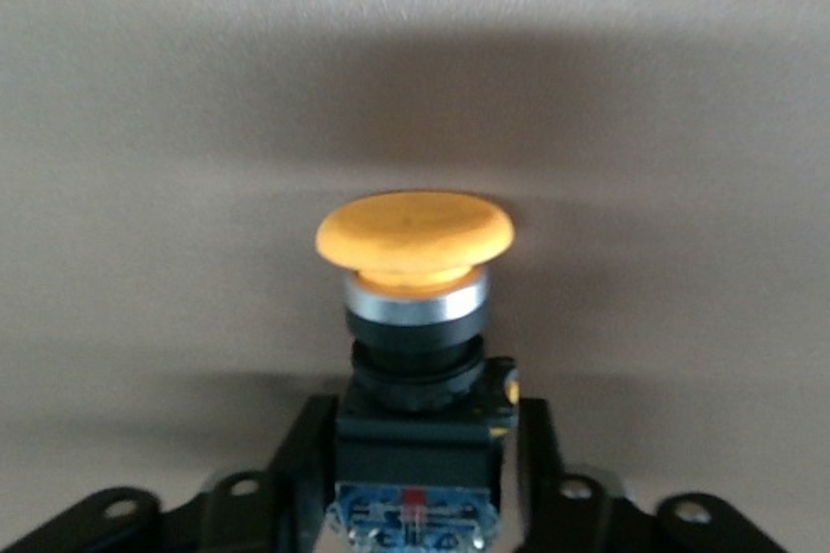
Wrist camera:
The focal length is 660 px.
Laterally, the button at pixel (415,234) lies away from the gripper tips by one millimetre left.
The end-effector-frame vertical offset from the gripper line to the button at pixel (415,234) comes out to fifty-seven millimetres up.
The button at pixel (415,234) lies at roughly one hundred twenty-seven millimetres from the camera.
